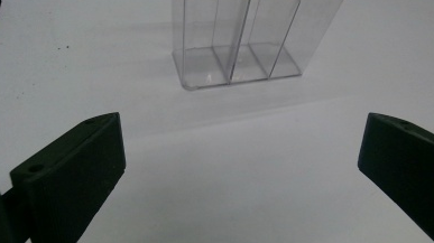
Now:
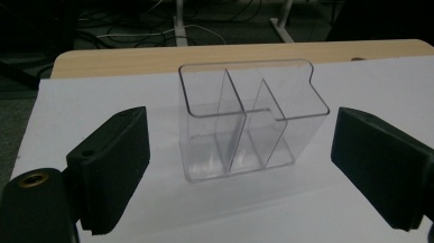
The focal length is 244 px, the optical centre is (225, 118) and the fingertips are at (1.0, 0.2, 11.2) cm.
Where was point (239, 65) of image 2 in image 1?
out of view
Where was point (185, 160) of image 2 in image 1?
[181, 70]
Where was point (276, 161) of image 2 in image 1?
[281, 72]
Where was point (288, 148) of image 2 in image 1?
[293, 59]
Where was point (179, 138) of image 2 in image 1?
[173, 50]
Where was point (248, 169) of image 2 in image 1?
[251, 78]
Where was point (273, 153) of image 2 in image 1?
[276, 64]
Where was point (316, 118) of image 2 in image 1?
out of view
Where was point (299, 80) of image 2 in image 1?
out of view
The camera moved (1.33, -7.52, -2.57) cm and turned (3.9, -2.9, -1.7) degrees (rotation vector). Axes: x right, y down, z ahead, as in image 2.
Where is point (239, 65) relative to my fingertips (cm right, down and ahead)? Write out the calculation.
Same point in image 1: out of view, so can't triangulate
Estimated depth ≈ 22.1 cm
Right of the camera = (x - centre x) * depth / focal length = (239 - 225) * 22.1 / 244 = 1.3 cm
Down from the camera = (y - centre y) * depth / focal length = (65 - 118) * 22.1 / 244 = -4.8 cm
From the fingertips = (right, down, depth) - fingertips = (1.3, -4.8, 22.1) - (1.0, 0.2, 11.2) = (0.3, -5.0, 10.9) cm
Is that point where the fingertips would close? no
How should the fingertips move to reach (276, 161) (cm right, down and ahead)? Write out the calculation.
Same point in image 1: (281, 72)
Lens distortion: small
Without the rotation = (281, 72) rotated by (-3.9, 2.9, 1.7) degrees = (295, 90)
Parallax in y = 90 - 161 = -71 px
Pixels from centre = 90 - 118 = -28 px
Depth = (focal length * move down - pixels from centre * move ahead) / parallax = (244 * (-7.52) - (-28) * (-2.57)) / (-71) = (-1834.88 - 71.96) / (-71) = -1906.84 / (-71) = 26.9 cm
Right of the camera = (x - centre x) * depth / focal length = (276 - 225) * 26.9 / 244 = 5.6 cm
Down from the camera = (y - centre y) * depth / focal length = (161 - 118) * 26.9 / 244 = 4.7 cm
From the fingertips = (right, down, depth) - fingertips = (5.6, 4.7, 26.9) - (1.0, 0.2, 11.2) = (4.6, 4.5, 15.7) cm
Is that point where the fingertips would close? no
